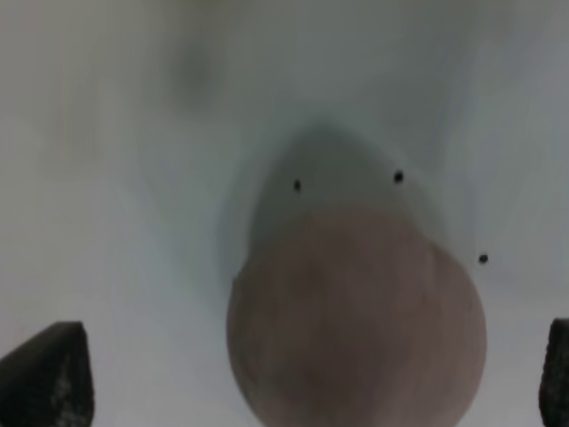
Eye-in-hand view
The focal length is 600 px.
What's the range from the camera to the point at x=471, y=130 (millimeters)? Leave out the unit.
189
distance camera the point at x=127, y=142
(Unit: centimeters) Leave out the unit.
19.4
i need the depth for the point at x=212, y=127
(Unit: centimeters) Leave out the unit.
19.2
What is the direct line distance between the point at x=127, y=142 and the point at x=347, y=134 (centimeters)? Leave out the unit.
7.0
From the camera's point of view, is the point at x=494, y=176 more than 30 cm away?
no
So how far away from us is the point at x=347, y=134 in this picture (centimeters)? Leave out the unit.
19.1
